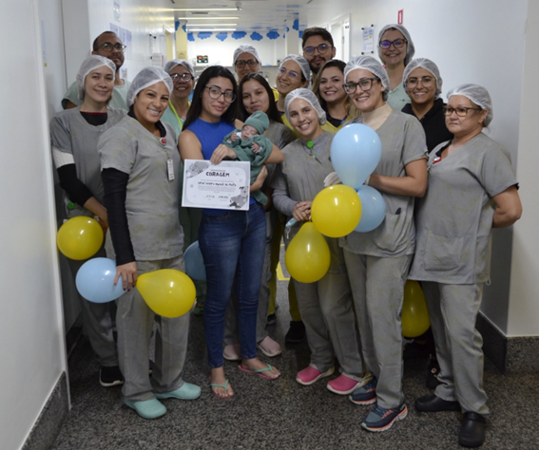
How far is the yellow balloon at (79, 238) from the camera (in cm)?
219.1
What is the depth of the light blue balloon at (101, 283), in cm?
201.6
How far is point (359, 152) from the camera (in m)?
1.905
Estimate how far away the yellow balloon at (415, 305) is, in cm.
237.3
